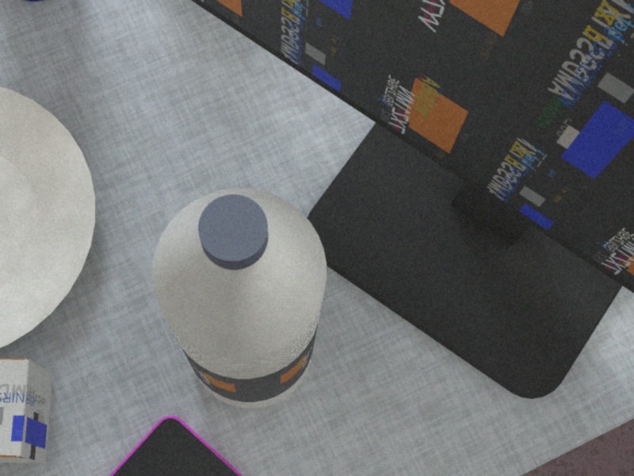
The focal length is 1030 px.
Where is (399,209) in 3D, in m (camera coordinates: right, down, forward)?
(0.061, -0.022, 0.763)

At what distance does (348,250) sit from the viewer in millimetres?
753

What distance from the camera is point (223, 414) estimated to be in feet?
2.389

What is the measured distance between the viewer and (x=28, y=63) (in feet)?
2.607

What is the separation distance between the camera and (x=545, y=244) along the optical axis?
2.493 feet

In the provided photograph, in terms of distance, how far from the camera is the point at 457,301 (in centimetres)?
74.6

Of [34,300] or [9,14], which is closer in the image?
[34,300]

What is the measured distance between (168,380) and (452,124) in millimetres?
277

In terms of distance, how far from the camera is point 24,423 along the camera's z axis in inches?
25.74

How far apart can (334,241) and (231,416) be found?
0.146 m

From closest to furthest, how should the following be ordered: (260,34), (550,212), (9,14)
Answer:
(550,212) < (260,34) < (9,14)

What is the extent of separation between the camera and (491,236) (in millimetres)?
760

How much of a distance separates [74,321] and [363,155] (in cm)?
24.6

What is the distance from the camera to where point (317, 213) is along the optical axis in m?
0.760

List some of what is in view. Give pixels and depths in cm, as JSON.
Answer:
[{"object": "bottle", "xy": [242, 293], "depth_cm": 47.1}]

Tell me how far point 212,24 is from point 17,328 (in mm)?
280

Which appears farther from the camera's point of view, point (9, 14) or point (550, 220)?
point (9, 14)

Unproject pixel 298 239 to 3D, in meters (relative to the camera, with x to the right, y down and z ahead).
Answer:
(-0.009, 0.001, 0.497)
